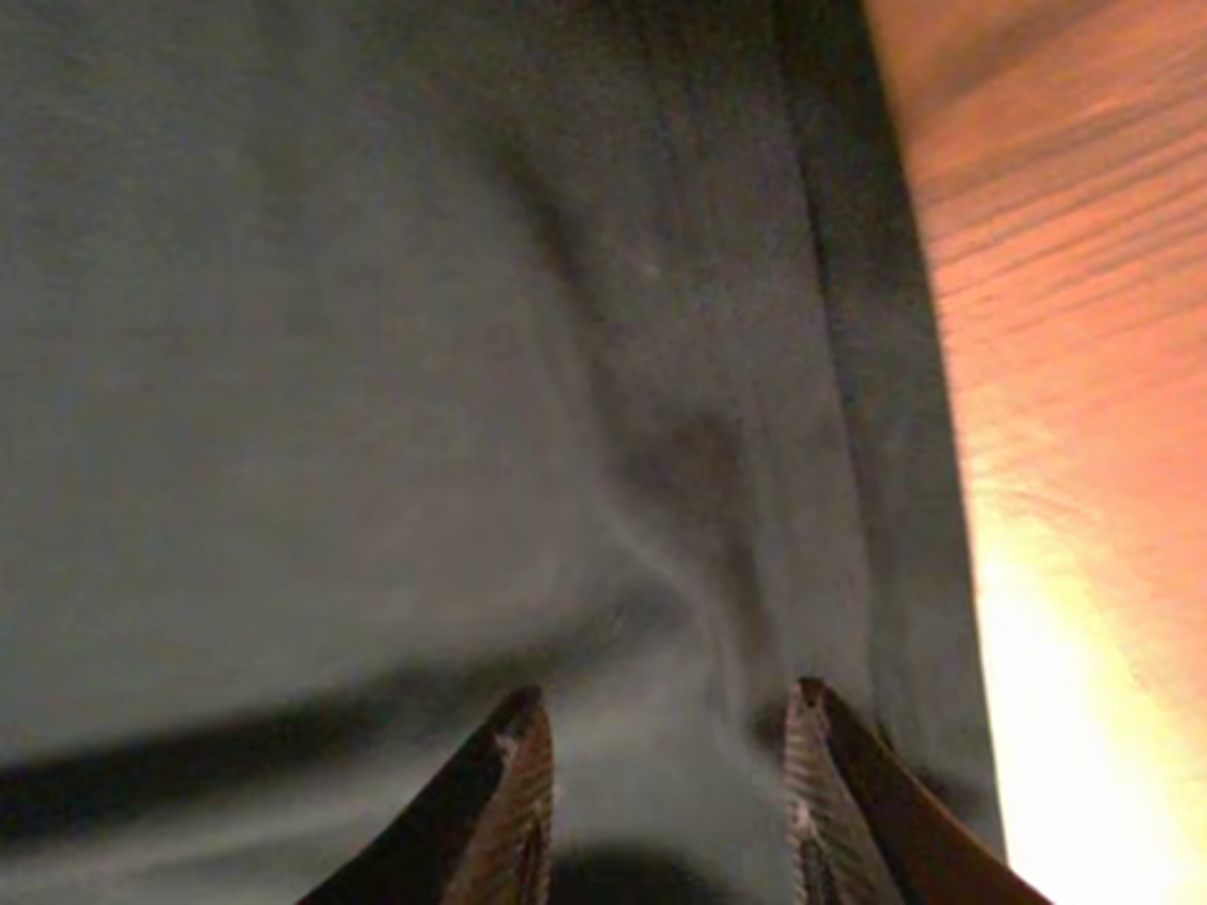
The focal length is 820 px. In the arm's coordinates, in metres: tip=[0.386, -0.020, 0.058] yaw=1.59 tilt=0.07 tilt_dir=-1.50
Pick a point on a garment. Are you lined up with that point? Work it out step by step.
Garment: pixel (406, 400)
Going straight down, the gripper lands at: (691, 477)
Gap right in the image ≈ -0.055 m
Gap up in the image ≈ 0.015 m
Image right, in the arm's axes = (cos(yaw), sin(yaw)) = (cos(1.59), sin(1.59)) = (-0.019, 1.000)
Image up, in the arm's axes = (-sin(yaw), cos(yaw)) = (-1.000, -0.019)
Move = gap right × image right + gap up × image up = -0.055 × (-0.019, 1.000) + 0.015 × (-1.000, -0.019) = (-0.014, -0.055) m
Target = tip + move = (0.386, -0.020) + (-0.014, -0.055) = (0.372, -0.075) m
Distance to move = √((-0.014)² + (-0.055)²) = 0.057 m
Lined up (within 0.02 m)? 0.057 ≥ 0.02, so no
